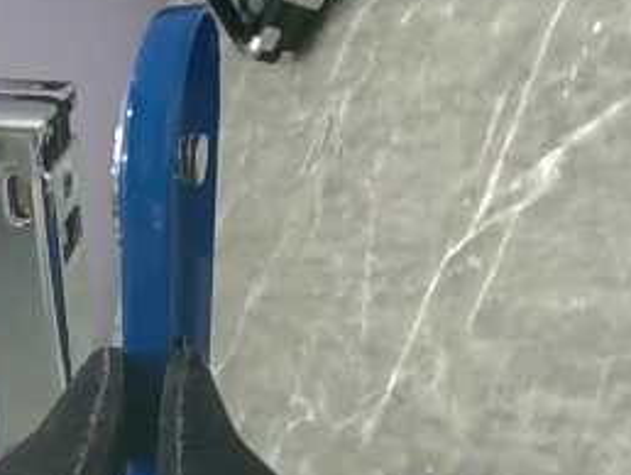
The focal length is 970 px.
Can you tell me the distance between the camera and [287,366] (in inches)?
21.90

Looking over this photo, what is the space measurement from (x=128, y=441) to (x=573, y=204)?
322 millimetres

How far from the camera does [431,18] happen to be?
0.500 m

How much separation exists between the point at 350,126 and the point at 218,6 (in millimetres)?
130

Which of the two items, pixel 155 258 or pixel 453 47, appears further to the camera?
pixel 453 47

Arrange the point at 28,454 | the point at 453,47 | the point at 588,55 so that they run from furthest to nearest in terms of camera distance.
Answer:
the point at 453,47 → the point at 588,55 → the point at 28,454

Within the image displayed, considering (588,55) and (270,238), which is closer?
(588,55)

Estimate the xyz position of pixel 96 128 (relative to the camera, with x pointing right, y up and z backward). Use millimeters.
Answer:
(-175, 87, -756)

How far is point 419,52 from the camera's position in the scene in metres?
0.504

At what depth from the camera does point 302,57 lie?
58.6 cm

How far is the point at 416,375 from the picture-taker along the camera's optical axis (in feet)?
1.553

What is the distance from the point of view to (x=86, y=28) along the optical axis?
0.742 metres

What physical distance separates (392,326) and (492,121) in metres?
0.112

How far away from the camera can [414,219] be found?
490 millimetres

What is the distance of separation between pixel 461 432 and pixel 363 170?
15.3cm

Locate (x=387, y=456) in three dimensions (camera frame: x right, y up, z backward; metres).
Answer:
(0.034, -0.108, -0.481)

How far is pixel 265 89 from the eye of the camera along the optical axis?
0.615 m

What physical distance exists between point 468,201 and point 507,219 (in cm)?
2.5

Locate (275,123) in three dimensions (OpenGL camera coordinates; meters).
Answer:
(-0.026, 0.070, -0.599)

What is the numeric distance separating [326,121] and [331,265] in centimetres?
8.4

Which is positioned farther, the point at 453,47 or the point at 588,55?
the point at 453,47

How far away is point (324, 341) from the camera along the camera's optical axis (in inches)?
20.96

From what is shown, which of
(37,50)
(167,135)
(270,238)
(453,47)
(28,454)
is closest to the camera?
(28,454)
